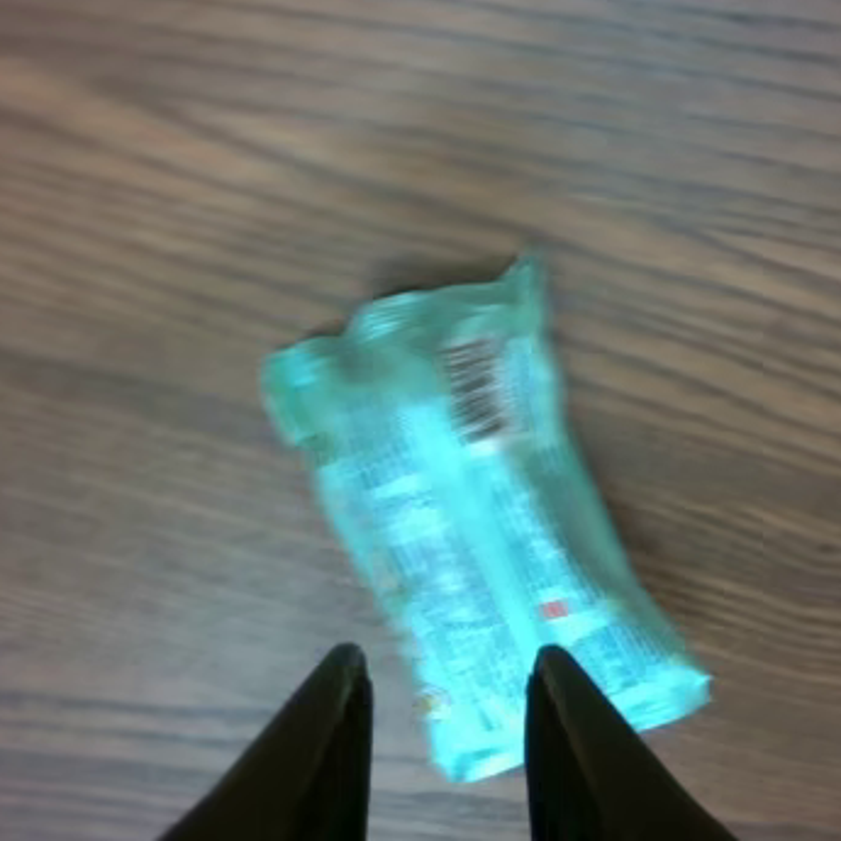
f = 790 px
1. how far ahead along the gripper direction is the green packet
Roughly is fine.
94 millimetres
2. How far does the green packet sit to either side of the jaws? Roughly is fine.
Left: 7 millimetres
